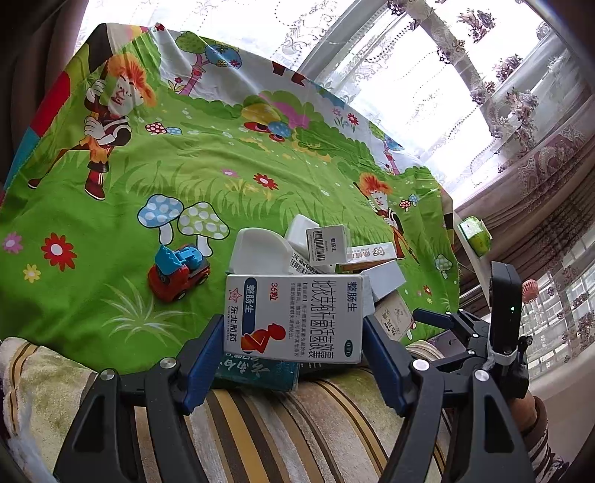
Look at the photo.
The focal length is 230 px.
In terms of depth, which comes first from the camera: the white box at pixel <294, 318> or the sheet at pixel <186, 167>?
The white box is nearer.
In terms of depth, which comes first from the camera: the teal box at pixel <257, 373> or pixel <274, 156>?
The teal box at pixel <257, 373> is nearer.
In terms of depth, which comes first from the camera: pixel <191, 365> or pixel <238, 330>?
Pixel <191, 365> is nearer.
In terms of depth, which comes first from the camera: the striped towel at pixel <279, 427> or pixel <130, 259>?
The striped towel at pixel <279, 427> is nearer.
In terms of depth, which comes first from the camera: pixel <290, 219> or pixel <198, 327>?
Pixel <198, 327> is nearer.
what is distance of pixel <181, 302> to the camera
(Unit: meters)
0.17m or so.
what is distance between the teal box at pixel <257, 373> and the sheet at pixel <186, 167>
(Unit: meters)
Close to 0.26m.
